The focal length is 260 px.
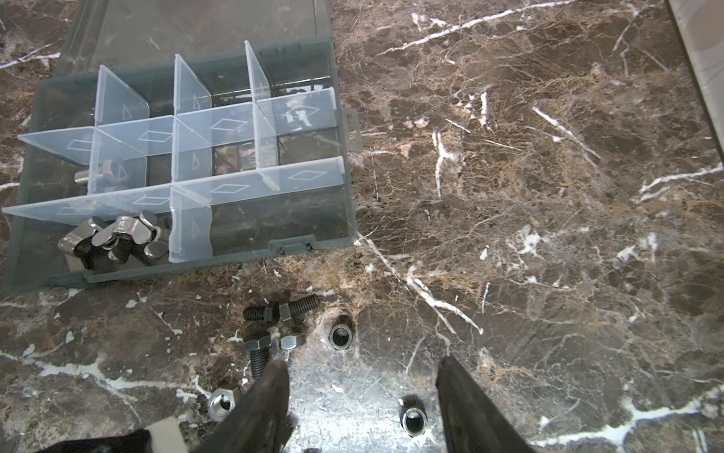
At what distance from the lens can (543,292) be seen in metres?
0.24

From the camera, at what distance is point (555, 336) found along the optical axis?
9.31 inches

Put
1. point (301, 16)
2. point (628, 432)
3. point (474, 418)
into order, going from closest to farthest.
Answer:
point (474, 418) → point (628, 432) → point (301, 16)

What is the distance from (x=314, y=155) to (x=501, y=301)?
233mm

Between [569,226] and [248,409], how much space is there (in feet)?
1.00

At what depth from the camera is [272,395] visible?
0.260 feet

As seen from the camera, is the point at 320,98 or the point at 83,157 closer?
the point at 320,98

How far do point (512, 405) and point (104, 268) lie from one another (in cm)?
41.0

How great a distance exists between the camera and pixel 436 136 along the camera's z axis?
0.28m

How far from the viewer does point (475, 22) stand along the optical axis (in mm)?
314

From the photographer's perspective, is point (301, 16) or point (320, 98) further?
point (301, 16)

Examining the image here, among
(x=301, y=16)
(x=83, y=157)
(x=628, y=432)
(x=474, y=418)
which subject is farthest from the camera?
(x=301, y=16)

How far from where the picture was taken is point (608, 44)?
30.0cm

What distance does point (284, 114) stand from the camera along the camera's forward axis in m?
0.26

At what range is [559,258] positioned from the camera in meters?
0.25

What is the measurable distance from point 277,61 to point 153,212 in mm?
194

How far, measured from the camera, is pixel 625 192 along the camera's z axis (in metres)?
0.26

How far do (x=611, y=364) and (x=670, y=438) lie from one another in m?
0.06

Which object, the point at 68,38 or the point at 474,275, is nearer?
the point at 474,275

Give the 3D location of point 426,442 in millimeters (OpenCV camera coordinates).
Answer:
(56, 173, 223)

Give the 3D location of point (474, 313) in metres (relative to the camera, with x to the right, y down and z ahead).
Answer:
(0.106, 0.076, 0.244)

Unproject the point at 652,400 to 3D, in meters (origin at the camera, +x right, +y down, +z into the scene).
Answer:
(0.252, 0.141, 0.223)

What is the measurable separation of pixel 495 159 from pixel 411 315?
176 mm
